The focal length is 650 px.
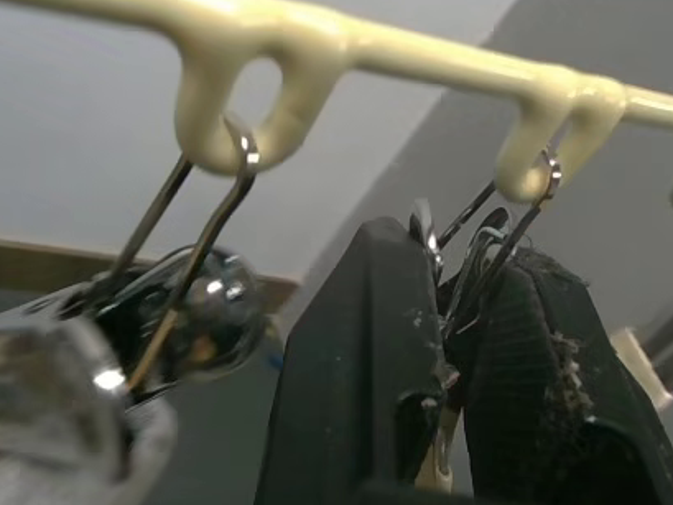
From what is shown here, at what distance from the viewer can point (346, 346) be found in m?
0.07

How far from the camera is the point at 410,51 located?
2.85 inches

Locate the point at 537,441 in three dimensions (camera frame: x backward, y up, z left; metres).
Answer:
(-0.067, -0.020, -0.021)

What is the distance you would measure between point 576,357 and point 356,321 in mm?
25

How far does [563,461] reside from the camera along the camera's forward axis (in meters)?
0.06

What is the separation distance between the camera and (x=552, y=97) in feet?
0.26

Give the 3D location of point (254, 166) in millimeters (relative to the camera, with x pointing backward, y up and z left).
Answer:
(-80, 11, 10)

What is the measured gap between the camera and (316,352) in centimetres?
7.1

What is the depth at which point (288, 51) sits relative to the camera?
6.9cm

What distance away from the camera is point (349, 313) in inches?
2.93

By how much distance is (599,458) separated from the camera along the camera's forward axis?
2.45 inches

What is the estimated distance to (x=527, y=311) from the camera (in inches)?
3.00

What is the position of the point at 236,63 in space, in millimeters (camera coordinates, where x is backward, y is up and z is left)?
(-68, 20, 11)
